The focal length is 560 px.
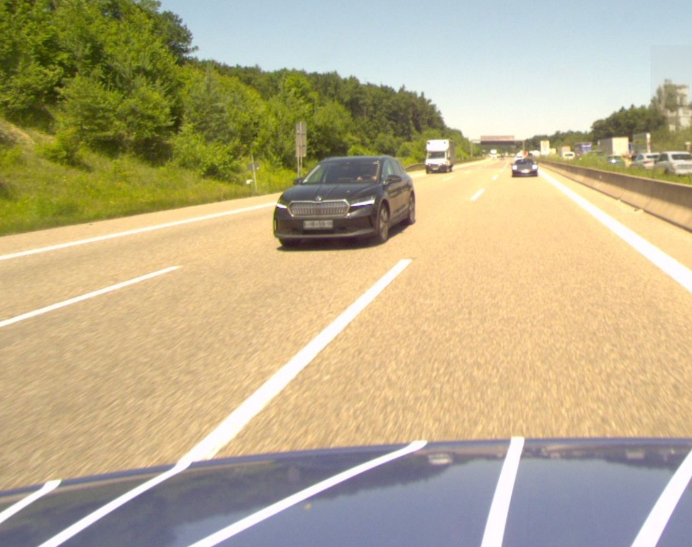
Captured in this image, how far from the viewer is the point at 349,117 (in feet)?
173

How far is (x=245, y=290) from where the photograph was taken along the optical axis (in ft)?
26.9

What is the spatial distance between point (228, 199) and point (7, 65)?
10.2 m

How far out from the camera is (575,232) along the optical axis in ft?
35.8

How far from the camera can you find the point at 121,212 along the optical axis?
20.2m

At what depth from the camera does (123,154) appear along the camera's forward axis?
30.0 metres

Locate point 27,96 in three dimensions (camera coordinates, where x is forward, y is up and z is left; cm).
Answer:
(2653, 746, 1222)

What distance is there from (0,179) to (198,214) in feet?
22.7

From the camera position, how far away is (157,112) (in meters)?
30.2

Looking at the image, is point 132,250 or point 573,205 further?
point 573,205

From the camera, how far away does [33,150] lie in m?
25.8

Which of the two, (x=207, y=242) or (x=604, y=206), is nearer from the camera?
(x=207, y=242)

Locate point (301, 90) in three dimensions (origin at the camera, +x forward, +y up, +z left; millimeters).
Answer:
(50103, 15971, 3581)

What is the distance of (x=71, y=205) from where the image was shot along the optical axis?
22962mm

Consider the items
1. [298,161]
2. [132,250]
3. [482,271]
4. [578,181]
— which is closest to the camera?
[482,271]

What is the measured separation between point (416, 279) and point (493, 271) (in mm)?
1074

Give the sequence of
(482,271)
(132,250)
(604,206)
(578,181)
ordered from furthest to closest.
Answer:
(578,181) > (604,206) > (132,250) > (482,271)

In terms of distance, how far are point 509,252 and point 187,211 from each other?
15795 mm

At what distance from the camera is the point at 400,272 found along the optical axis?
843cm

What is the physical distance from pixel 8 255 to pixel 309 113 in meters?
37.4

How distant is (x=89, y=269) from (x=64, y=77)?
25.2m

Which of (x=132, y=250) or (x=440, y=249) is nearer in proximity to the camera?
(x=440, y=249)

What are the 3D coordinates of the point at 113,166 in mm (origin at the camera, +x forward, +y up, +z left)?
(28018, 4912, 9496)
